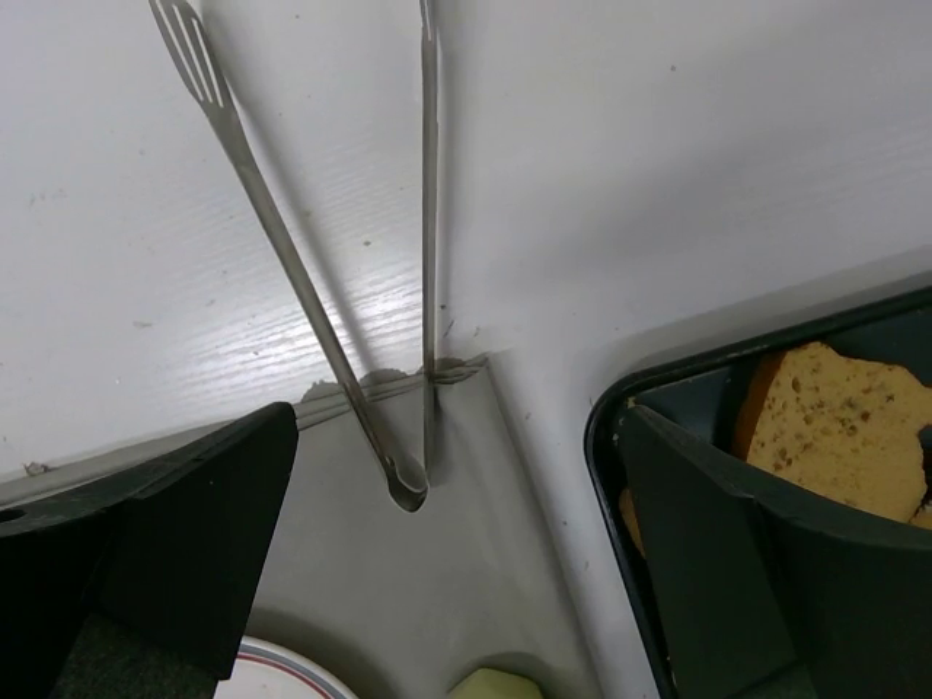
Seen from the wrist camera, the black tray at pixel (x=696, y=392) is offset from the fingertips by 11.6 cm to the right.
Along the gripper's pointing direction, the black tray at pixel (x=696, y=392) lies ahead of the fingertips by 8.7 cm.
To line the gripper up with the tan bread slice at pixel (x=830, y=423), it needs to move 16.9 cm to the right.
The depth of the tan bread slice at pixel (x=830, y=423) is 26.4 cm.
